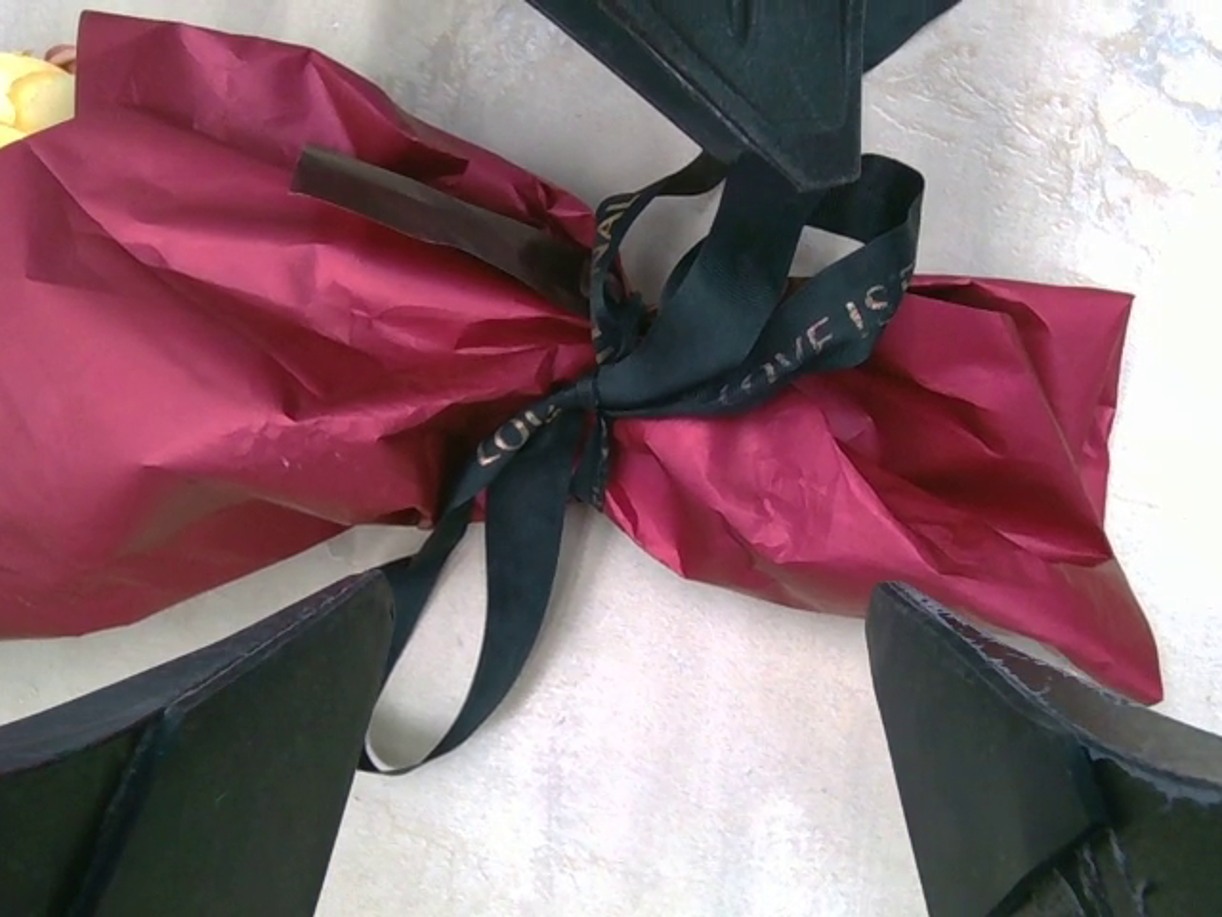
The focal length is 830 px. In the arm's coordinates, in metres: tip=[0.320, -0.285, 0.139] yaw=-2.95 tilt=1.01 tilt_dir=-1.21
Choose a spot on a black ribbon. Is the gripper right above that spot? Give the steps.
Black ribbon: at (699, 358)
Where the gripper would land: (720, 593)
Gap right in the image ≈ 0.001 m
Gap up in the image ≈ 0.060 m
Image right, in the arm's axes = (cos(yaw), sin(yaw)) = (cos(-2.95), sin(-2.95)) = (-0.982, -0.190)
Image up, in the arm's axes = (-sin(yaw), cos(yaw)) = (0.190, -0.982)
Move = gap right · image right + gap up · image up = 0.001 · (-0.982, -0.190) + 0.060 · (0.190, -0.982) = (0.010, -0.059) m
Target = tip + move = (0.320, -0.285) + (0.010, -0.059) = (0.330, -0.344) m
Length of the move = √(0.010² + (-0.059)²) = 0.060 m
Lined up (within 0.02 m)? 0.060 ≥ 0.02, so no
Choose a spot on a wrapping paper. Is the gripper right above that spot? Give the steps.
Wrapping paper: at (188, 373)
Where the gripper would land: (720, 593)
Gap right in the image ≈ -0.114 m
Gap up in the image ≈ 0.052 m
Image right, in the arm's axes = (cos(yaw), sin(yaw)) = (cos(-2.95), sin(-2.95)) = (-0.982, -0.190)
Image up, in the arm's axes = (-sin(yaw), cos(yaw)) = (0.190, -0.982)
Move = gap right · image right + gap up · image up = -0.114 · (-0.982, -0.190) + 0.052 · (0.190, -0.982) = (0.122, -0.029) m
Target = tip + move = (0.320, -0.285) + (0.122, -0.029) = (0.442, -0.314) m
Length of the move = √(0.122² + (-0.029)²) = 0.125 m
Lined up (within 0.02 m)? 0.125 ≥ 0.02, so no
